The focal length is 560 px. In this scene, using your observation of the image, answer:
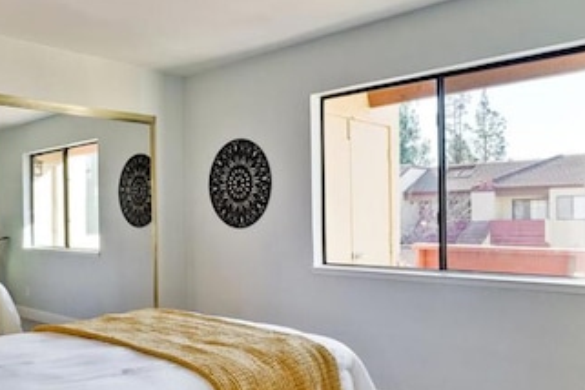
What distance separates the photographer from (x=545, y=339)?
2740 millimetres

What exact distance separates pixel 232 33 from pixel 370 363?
2.24 m

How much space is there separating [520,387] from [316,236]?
156 cm

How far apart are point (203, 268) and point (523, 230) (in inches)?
99.0

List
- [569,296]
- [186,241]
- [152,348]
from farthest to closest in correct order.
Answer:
1. [186,241]
2. [569,296]
3. [152,348]

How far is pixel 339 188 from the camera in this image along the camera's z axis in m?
3.93

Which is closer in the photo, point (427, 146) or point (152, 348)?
point (152, 348)

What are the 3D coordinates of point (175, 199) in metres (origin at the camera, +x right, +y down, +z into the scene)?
(-0.93, 0.04, 4.57)

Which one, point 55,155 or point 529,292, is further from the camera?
point 55,155

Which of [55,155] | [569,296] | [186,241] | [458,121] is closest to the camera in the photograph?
[569,296]

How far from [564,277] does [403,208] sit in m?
1.05

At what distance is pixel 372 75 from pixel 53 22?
6.27 ft

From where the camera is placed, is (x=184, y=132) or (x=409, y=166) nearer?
(x=409, y=166)

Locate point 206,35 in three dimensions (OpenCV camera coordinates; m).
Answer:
(-0.54, -1.02, 3.63)

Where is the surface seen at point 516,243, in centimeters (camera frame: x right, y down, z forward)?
(121, 26, 298)

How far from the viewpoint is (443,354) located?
3117mm

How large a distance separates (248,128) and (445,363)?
214 cm

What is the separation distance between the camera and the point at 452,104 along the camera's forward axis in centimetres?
326

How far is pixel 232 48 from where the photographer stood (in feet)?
12.9

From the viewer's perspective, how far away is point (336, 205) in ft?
12.9

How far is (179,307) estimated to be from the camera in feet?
15.0

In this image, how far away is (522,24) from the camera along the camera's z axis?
284cm

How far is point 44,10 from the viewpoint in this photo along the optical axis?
315cm
